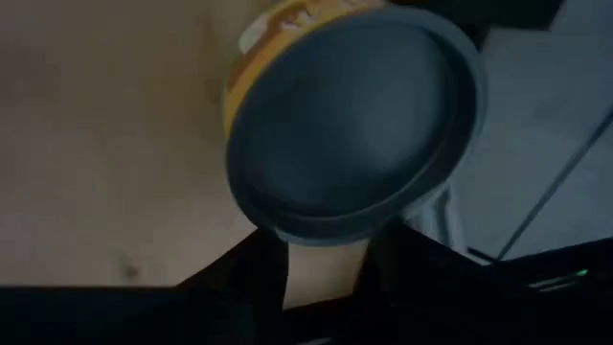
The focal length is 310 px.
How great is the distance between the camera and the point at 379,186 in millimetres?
103

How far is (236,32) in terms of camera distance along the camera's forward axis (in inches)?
3.63

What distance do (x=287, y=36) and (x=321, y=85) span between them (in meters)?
0.015

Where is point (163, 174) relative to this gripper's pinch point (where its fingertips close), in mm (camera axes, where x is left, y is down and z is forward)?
(63, -19, 3)

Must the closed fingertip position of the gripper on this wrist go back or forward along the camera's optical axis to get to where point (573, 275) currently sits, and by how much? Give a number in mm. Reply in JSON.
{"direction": "forward", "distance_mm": 148}

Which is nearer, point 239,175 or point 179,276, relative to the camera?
point 239,175

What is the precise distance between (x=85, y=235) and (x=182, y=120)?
0.205 ft

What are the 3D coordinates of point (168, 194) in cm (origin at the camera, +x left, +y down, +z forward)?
(5.4, 0.7, 11.9)

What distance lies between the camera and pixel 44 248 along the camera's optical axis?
116 millimetres

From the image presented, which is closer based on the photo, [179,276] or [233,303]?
[233,303]

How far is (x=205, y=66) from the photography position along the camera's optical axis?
0.094 m

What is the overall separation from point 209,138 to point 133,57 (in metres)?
0.034

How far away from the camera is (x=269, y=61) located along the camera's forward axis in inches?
3.01

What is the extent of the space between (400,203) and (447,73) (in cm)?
4.2

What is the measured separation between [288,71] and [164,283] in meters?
0.125

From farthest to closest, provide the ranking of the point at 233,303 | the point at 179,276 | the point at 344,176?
the point at 179,276, the point at 344,176, the point at 233,303

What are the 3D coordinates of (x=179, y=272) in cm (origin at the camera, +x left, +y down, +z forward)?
(6.2, 4.7, 14.9)

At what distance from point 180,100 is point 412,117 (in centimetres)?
7.3

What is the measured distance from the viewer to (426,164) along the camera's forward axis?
0.340 feet

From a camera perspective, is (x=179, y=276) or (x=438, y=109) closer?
(x=438, y=109)

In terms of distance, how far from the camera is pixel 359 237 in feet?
0.330

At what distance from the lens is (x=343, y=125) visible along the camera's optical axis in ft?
0.300

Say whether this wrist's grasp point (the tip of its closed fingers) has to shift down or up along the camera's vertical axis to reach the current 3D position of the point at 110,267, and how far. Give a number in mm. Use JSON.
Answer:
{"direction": "down", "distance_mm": 21}

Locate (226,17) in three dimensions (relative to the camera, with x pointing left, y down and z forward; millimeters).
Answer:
(23, -45, 88)

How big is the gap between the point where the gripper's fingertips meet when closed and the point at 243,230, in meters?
0.057

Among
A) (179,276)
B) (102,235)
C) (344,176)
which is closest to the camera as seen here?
(344,176)

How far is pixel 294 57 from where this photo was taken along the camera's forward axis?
78 millimetres
